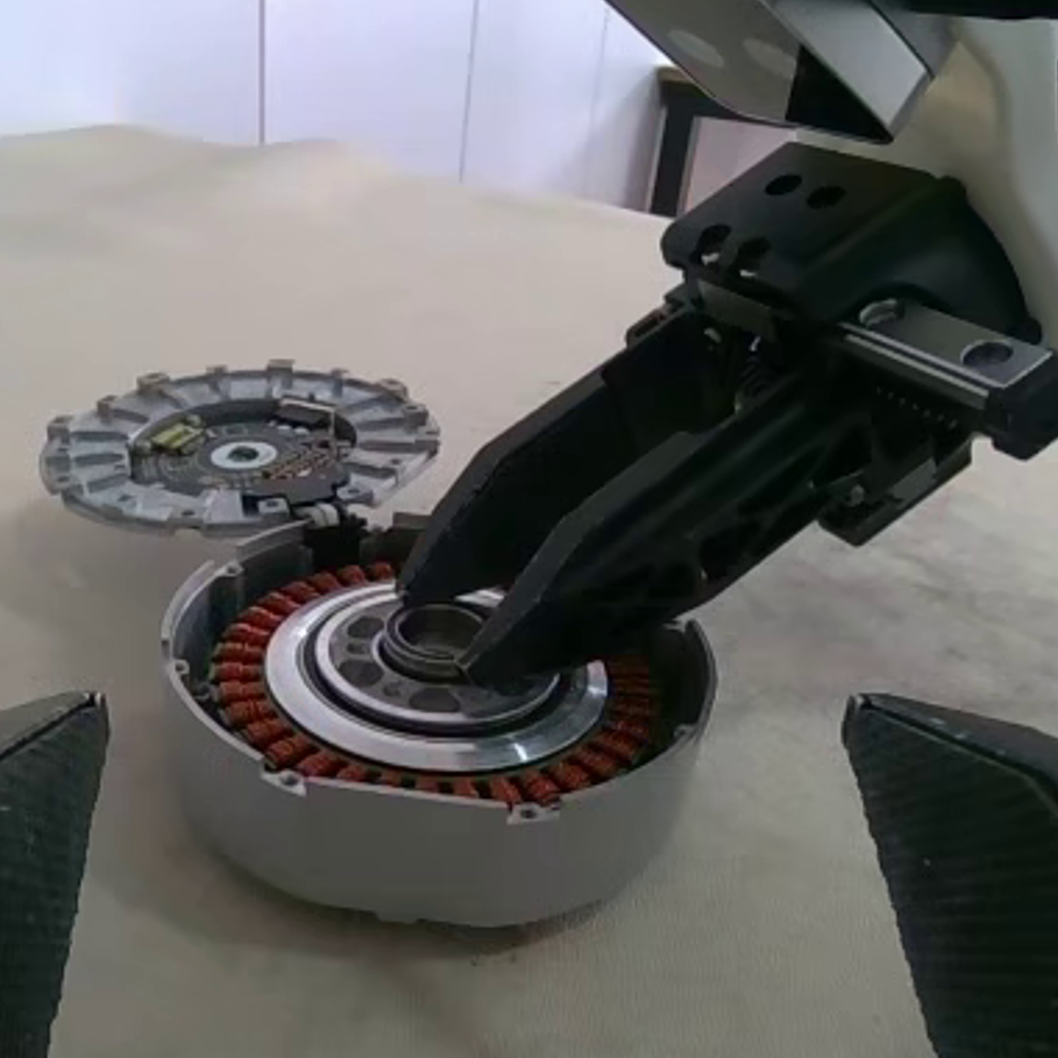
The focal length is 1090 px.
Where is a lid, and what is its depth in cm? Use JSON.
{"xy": [218, 452], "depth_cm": 27.3}
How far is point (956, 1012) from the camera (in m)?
0.08
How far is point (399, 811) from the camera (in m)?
0.16
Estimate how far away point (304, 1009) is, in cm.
16.2
